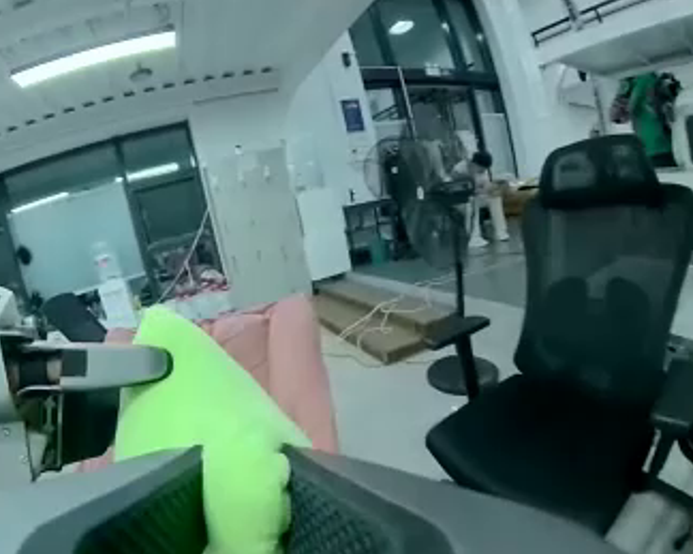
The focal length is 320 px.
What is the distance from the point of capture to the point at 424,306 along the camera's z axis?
257.1cm

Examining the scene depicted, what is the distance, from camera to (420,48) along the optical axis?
16.897 feet

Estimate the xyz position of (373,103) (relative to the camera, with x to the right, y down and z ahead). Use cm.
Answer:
(50.8, -264.7, 485.0)

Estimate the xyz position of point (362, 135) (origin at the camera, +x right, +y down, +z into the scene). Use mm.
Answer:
(276, -1914, 4374)

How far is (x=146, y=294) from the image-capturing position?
3.496 meters

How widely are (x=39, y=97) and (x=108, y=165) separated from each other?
1217 mm

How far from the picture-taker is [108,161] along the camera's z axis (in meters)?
3.176

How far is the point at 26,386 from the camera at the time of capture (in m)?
0.139

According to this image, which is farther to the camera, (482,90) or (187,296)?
(482,90)

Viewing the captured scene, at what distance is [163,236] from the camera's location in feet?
11.757

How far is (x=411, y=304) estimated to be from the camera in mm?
2671

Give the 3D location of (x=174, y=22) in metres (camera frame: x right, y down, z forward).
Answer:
(-1.253, -2.156, 2.042)

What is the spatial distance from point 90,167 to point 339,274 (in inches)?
133.52

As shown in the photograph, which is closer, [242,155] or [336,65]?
[242,155]

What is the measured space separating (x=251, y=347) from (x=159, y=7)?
2.670 m

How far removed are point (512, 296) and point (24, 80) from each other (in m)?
3.791

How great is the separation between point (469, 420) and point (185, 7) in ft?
10.150

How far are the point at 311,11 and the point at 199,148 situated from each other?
1.947m

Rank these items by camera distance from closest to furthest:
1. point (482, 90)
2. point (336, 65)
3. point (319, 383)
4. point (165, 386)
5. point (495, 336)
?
point (165, 386)
point (319, 383)
point (495, 336)
point (336, 65)
point (482, 90)

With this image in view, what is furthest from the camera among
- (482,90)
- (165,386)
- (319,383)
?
(482,90)

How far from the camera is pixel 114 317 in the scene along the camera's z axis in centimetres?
289.6

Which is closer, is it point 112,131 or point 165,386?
point 165,386

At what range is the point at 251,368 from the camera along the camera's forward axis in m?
0.802
